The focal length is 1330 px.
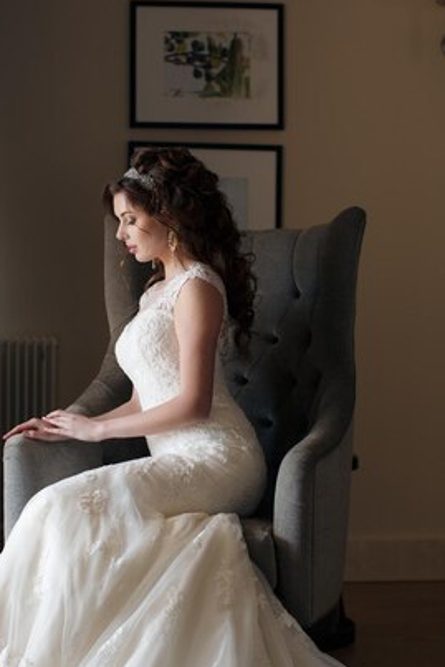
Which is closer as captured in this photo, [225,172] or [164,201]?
[164,201]

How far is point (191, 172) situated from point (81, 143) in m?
1.35

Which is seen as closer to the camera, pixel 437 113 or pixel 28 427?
pixel 28 427

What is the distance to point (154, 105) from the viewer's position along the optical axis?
4496mm

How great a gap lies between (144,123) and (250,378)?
125 centimetres

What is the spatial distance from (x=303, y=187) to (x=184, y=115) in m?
0.48

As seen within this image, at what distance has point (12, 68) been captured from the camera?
4475mm

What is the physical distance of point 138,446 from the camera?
349 cm

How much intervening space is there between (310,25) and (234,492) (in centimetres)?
209

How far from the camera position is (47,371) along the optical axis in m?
4.36

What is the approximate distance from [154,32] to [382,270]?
3.69 ft

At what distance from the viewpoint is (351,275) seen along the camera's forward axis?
11.4ft

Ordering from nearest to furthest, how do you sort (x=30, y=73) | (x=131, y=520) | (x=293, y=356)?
(x=131, y=520), (x=293, y=356), (x=30, y=73)

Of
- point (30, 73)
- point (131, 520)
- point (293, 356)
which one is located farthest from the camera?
point (30, 73)

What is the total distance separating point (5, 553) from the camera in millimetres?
2810

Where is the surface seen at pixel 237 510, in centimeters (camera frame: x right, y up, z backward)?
(4, -42, -312)

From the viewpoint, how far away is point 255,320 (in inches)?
144

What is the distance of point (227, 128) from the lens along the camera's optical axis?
14.8 feet

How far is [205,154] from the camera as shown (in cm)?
451

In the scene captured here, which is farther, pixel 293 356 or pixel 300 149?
pixel 300 149

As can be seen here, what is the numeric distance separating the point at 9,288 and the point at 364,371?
126 centimetres

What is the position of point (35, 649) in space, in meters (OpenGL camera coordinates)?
(-0.38, -0.64, -2.65)

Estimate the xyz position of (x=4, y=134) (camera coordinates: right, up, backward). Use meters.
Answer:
(-0.73, 0.67, -4.48)
